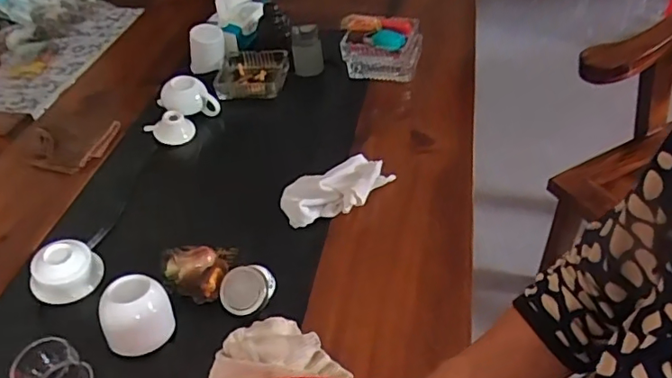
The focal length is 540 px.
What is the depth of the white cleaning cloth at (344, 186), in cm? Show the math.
Edge pixels: (287, 219), (395, 175)
Physical size ~ 16.1 cm
Size in pixels = sqrt((395 - 287)**2 + (219 - 175)**2) = 117 px
Depth = focal length * physical size / size in pixels = 540 * 16.1 / 117 = 74.3 cm
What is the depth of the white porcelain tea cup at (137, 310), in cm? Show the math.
Edge pixels: (137, 273), (137, 357)
Physical size ~ 9.4 cm
Size in pixels = 357 - 273 = 84 px
Depth = focal length * physical size / size in pixels = 540 * 9.4 / 84 = 60.4 cm
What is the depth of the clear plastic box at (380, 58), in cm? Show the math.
Edge pixels: (339, 47), (422, 47)
Physical size ~ 15.0 cm
Size in pixels = 422 - 339 = 83 px
Depth = focal length * physical size / size in pixels = 540 * 15.0 / 83 = 97.6 cm
